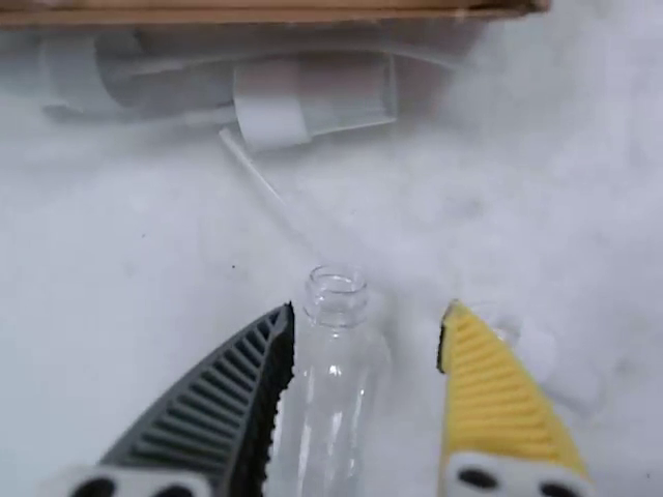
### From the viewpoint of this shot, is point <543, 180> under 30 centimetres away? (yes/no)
yes

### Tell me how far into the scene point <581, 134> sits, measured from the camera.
14.0 centimetres

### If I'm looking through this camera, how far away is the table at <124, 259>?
17.1 centimetres

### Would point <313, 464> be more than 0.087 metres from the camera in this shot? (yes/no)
yes

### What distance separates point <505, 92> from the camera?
13.8 centimetres

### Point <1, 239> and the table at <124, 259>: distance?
4.6 centimetres

